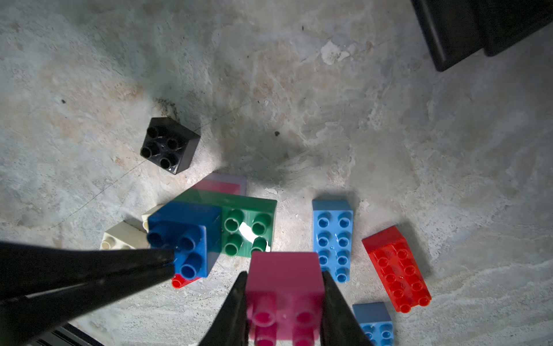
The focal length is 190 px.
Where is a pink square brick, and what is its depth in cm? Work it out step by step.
Location: (285, 286)
Opposite edges: (246, 298), (323, 298)
Apparent size = 323 - 246 = 77 px
True size ≈ 3.0 cm
Depth = focal length * true size / apparent size = 190 * 3.0 / 77 = 7.4 cm
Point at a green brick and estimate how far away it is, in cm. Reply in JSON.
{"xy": [252, 210], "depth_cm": 12.1}
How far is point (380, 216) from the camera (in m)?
0.17
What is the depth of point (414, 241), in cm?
17.5
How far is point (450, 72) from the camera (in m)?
0.14
